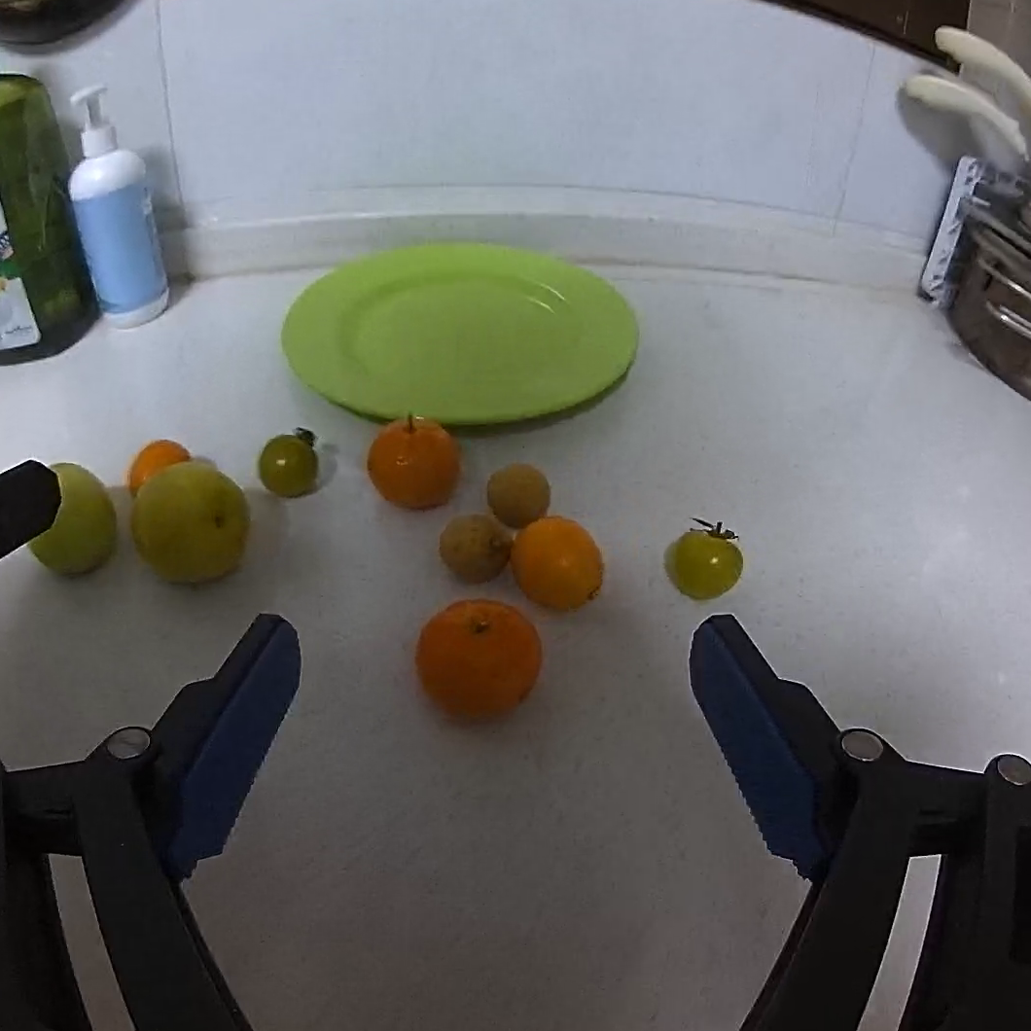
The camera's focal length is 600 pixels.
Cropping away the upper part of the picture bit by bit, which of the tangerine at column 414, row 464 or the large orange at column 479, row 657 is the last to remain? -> the large orange
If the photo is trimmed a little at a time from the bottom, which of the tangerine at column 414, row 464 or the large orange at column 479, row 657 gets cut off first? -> the large orange
